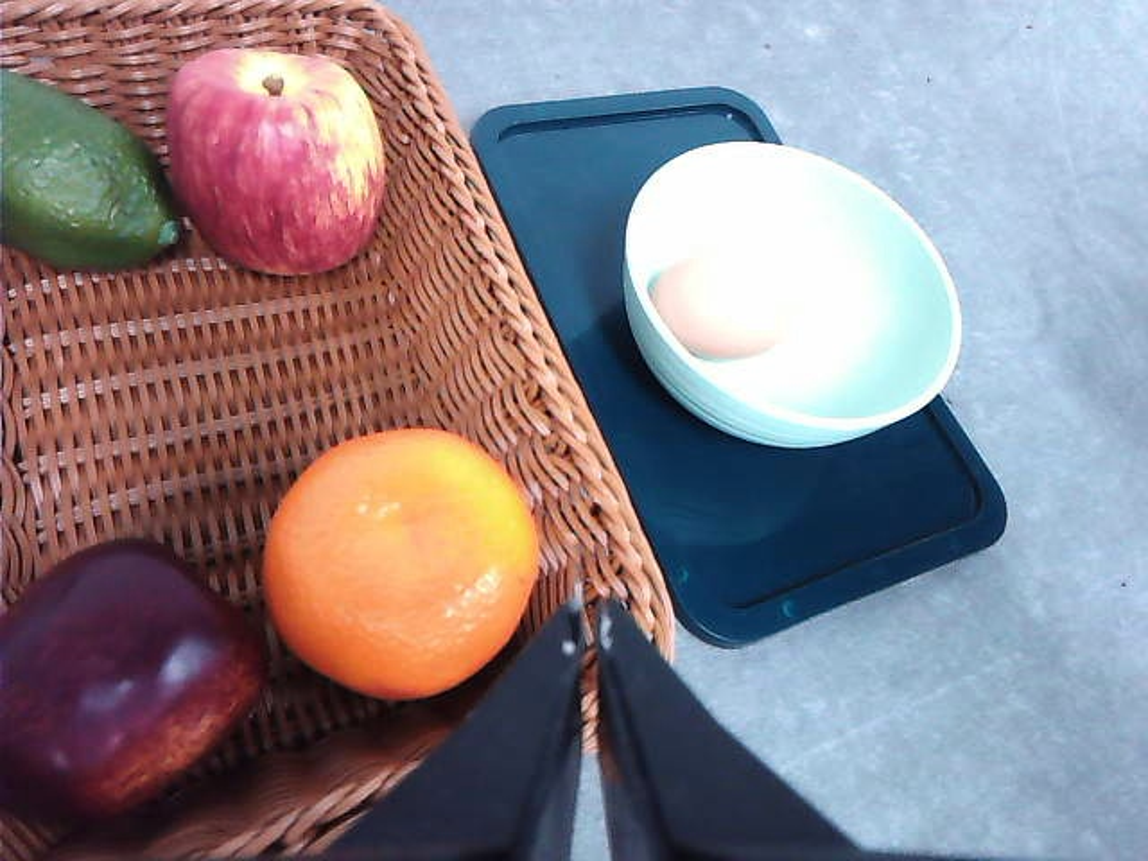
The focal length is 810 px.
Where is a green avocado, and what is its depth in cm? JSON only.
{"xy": [72, 178], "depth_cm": 25.9}
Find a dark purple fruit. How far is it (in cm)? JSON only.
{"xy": [108, 675], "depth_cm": 18.6}
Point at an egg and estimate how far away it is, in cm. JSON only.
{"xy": [718, 309], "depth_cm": 33.0}
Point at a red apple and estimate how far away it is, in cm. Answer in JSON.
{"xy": [275, 158], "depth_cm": 26.0}
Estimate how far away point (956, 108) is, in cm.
50.5
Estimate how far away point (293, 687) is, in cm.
24.8
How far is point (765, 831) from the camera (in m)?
0.070
